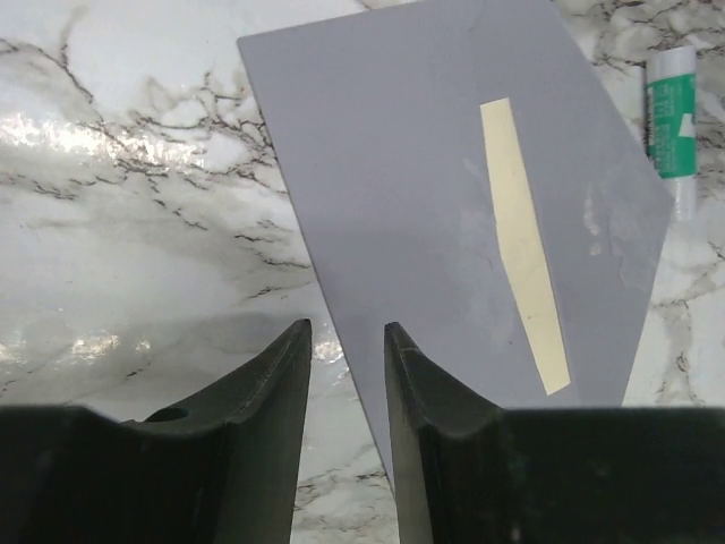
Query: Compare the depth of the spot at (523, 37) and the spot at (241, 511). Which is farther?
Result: The spot at (523, 37)
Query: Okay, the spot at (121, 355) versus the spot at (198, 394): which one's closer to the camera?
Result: The spot at (198, 394)
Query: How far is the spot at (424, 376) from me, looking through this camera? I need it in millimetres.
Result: 95 mm
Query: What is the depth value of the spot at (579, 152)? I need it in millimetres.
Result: 213 mm
